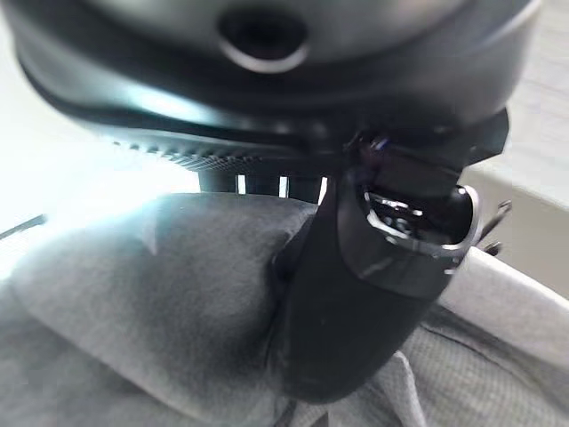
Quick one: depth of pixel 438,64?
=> 4.8 centimeters
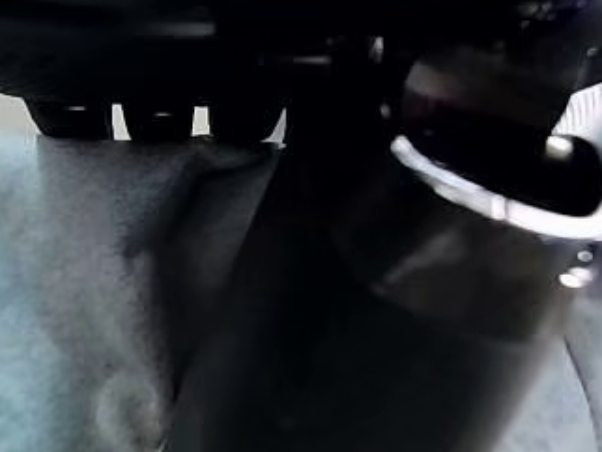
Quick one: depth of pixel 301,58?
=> 7.3 centimeters
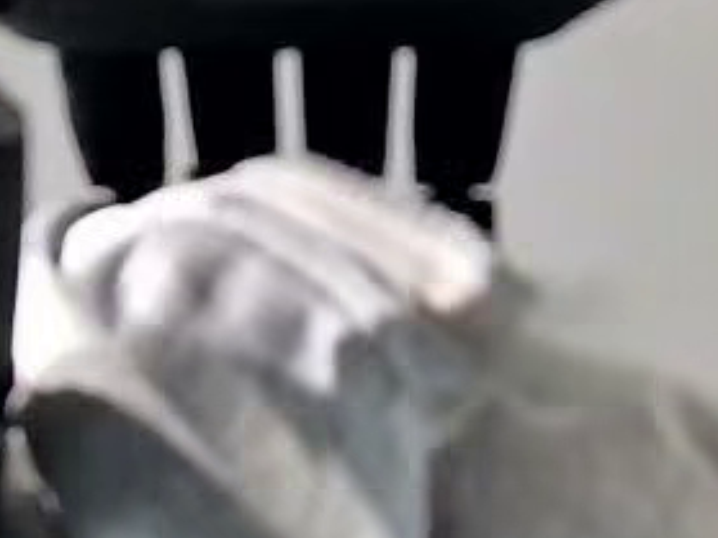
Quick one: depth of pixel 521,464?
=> 11.9 centimeters
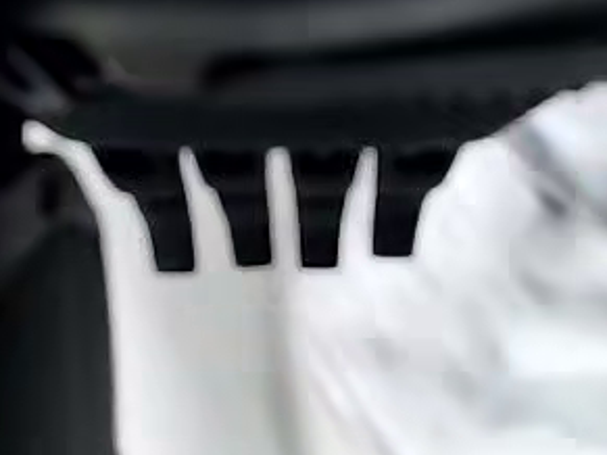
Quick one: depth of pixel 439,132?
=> 7.8 centimeters
